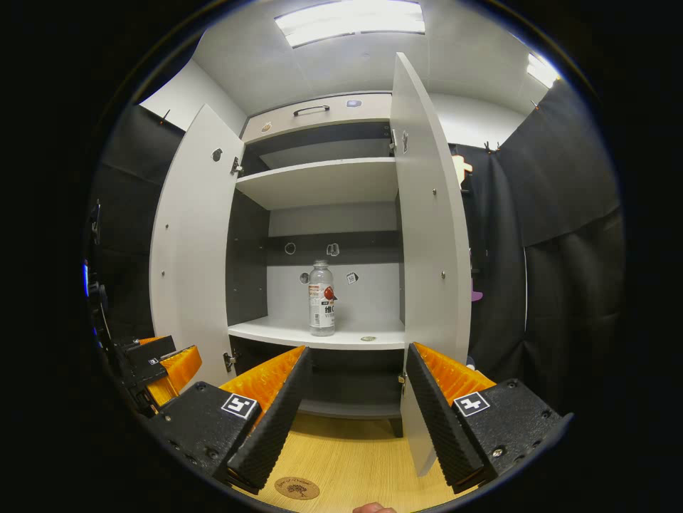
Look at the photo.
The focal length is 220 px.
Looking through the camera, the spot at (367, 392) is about 460mm away.
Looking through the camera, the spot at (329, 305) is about 514mm away.
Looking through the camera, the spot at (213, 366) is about 416mm away.
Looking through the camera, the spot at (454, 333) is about 151mm away.
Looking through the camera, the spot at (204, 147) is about 381mm away.
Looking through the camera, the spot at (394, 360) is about 637mm away.
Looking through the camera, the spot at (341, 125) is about 515mm away.
